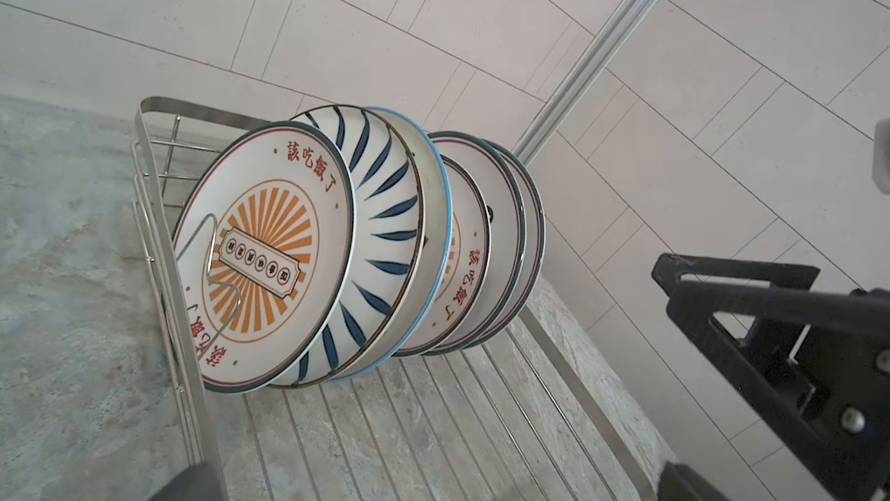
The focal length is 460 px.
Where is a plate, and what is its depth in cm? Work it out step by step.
Position in the image: (263, 235)
Endpoints: (245, 134), (291, 364)
Span in pixels = √((291 − 245)² + (364 − 134)²) = 235 px
Real span ≈ 17.3 cm
Distance = focal length × real span / span in pixels = 460 × 17.3 / 235 = 33.9 cm
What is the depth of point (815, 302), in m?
0.16
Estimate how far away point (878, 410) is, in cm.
15.1
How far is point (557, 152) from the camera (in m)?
0.89
